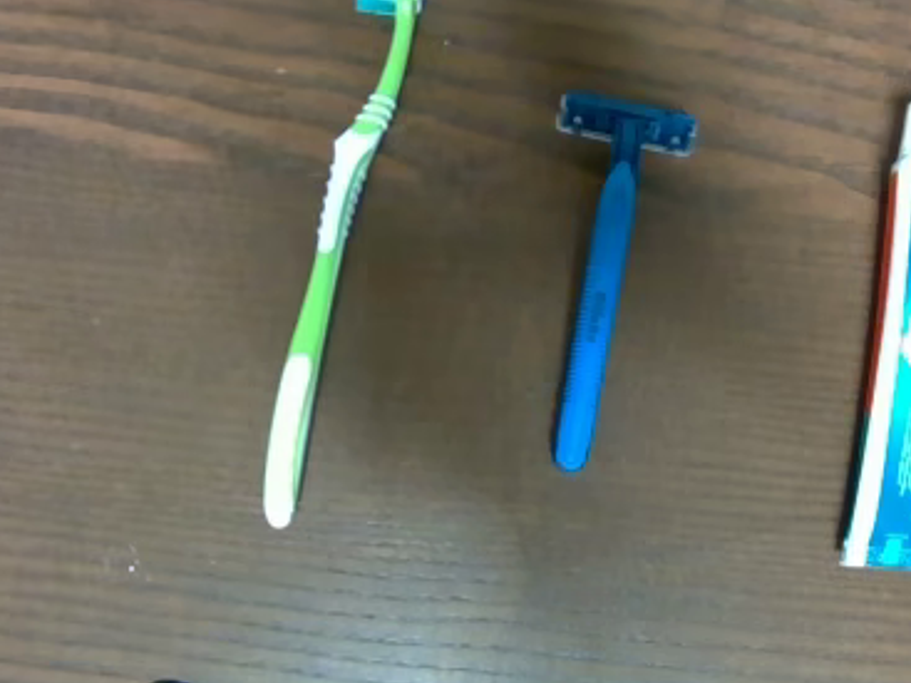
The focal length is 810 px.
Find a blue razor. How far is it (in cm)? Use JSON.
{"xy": [634, 125], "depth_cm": 24.3}
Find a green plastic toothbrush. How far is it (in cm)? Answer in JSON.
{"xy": [299, 393], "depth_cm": 22.9}
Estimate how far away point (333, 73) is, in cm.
24.7
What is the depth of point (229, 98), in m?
0.244
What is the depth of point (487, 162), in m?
0.249
